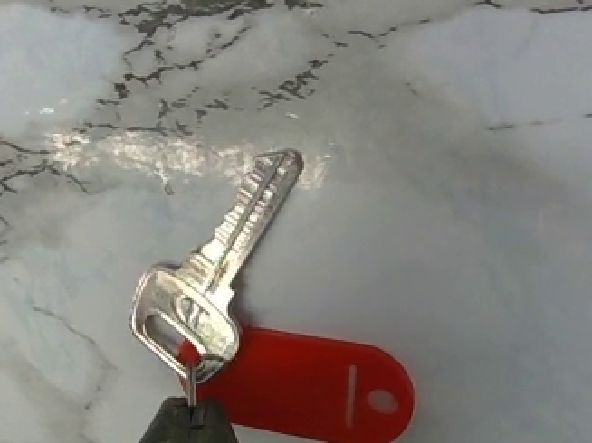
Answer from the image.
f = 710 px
(1) Find the depth of the red-tagged key.
(1) 5.6 inches (2) 2.7 inches
Solution: 1
(2) What's your best estimate of how long the red-tagged key is?
(1) 2.3 inches (2) 3.5 inches (3) 1.5 inches
Solution: 3
